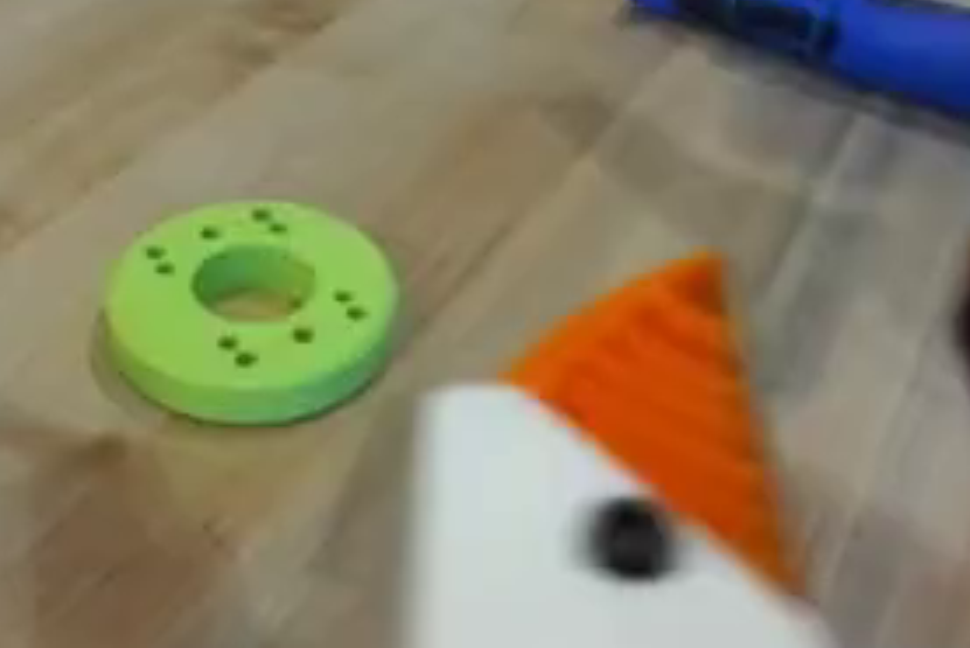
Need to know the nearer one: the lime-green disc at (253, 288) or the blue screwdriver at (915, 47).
the lime-green disc
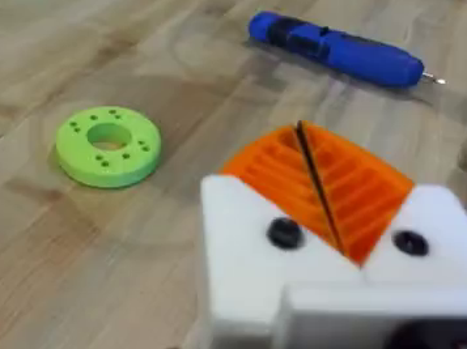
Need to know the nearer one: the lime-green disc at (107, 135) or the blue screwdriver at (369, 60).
the lime-green disc
